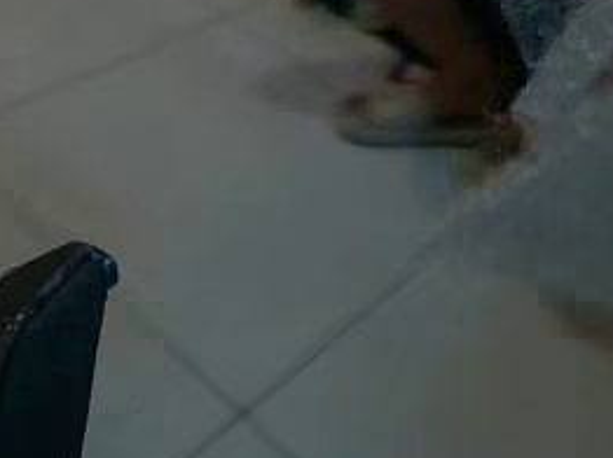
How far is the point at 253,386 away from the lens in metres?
1.04

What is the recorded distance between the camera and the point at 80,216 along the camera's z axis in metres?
1.16

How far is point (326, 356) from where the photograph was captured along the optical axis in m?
1.09

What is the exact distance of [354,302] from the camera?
1159 mm

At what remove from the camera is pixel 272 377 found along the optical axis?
1.06 metres

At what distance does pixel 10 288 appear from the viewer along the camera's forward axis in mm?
95
